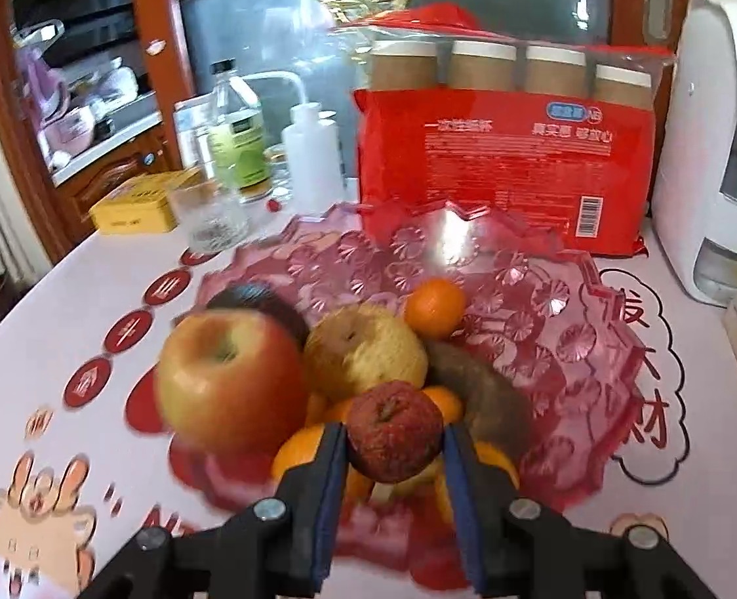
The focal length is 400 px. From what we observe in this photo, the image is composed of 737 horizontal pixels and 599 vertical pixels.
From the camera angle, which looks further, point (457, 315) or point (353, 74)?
point (353, 74)

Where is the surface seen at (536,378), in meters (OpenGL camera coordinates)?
(0.103, -0.047, -0.227)

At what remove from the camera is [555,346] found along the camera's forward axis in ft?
0.764

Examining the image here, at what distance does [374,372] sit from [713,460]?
236 mm

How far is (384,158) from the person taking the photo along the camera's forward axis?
1.082 ft

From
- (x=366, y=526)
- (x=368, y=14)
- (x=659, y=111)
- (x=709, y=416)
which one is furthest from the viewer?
(x=368, y=14)

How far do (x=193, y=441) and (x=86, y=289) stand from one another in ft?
1.313

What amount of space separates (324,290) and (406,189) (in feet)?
0.379

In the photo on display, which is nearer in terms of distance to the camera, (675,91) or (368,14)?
(675,91)

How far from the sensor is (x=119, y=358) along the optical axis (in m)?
0.314

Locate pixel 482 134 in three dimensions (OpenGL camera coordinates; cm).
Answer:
(9.1, 13.6, -30.0)

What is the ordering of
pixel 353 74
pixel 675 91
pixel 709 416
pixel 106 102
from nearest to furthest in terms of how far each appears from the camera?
pixel 709 416
pixel 675 91
pixel 353 74
pixel 106 102

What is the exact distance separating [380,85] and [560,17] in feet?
0.859

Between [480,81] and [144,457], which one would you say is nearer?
[144,457]

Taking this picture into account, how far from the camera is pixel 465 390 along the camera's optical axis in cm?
20.2

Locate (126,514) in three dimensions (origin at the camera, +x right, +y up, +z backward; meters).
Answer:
(-0.162, -0.136, -0.200)

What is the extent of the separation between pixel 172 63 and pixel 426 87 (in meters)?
0.468

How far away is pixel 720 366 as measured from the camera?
230mm

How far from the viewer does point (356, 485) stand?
0.143m

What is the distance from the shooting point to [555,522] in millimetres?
66

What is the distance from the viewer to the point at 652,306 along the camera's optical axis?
0.292 metres

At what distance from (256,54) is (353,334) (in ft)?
1.630

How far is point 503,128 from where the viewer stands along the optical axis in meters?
0.293
